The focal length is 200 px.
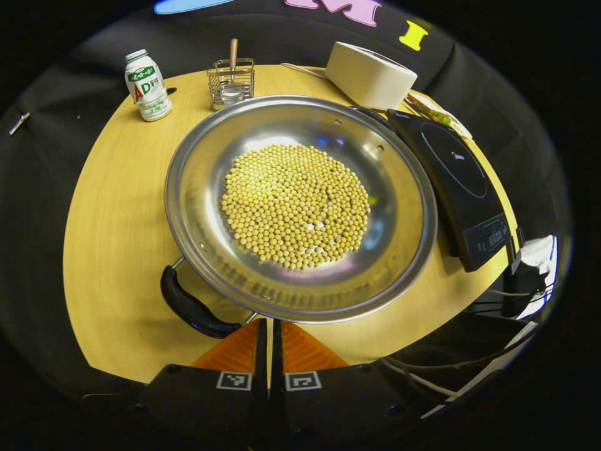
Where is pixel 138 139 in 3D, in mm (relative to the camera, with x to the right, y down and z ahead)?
(-292, -190, 250)

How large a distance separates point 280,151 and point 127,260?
0.254 metres

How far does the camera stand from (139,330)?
5.99 inches

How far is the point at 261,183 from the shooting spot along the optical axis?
21.5 centimetres

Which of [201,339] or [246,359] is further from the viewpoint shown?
[201,339]

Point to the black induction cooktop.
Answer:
(455, 181)

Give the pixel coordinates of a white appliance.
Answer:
[369, 75]

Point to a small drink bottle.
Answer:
(146, 84)

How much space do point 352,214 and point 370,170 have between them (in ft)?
0.242

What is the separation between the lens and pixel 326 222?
0.218m

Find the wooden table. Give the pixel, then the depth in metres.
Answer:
(120, 220), 0.197 metres

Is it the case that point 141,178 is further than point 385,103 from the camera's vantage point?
No

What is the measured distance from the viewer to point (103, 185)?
8.06 inches

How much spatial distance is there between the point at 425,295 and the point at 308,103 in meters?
0.332

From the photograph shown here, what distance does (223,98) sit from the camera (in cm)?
27.1

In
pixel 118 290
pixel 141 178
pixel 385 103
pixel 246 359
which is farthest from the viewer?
pixel 385 103

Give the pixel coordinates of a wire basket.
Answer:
(231, 83)

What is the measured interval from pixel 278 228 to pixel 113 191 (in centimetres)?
27.5

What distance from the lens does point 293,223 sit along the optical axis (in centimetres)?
20.9

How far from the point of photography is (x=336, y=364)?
0.077m

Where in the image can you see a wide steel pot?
[201, 188]

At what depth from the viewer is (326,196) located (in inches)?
8.95

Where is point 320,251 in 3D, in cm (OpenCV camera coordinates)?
(2.1, 3.0, 20.5)
